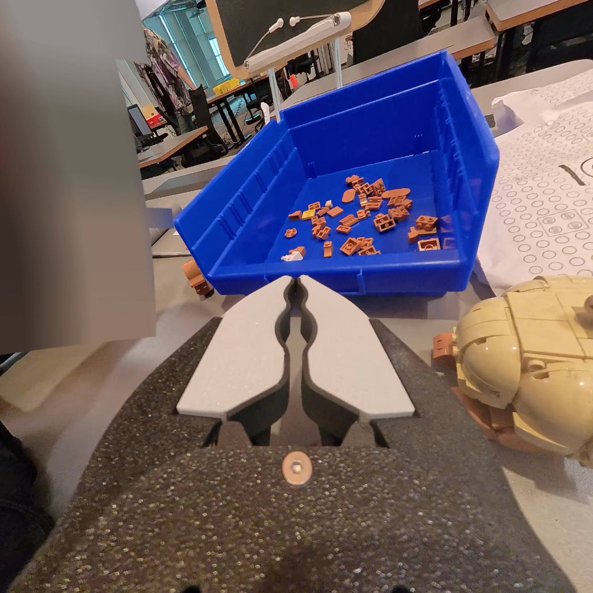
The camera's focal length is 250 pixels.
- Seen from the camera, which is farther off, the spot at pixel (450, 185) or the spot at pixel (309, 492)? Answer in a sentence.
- Of the spot at pixel (450, 185) and the spot at pixel (309, 492), the more distant from the viewpoint is the spot at pixel (450, 185).
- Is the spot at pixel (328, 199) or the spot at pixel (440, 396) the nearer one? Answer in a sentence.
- Comparing the spot at pixel (328, 199) and the spot at pixel (440, 396), the smaller distance from the camera belongs to the spot at pixel (440, 396).
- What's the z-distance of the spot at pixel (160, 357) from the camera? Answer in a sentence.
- The spot at pixel (160, 357) lies at roughly 252 mm from the camera.
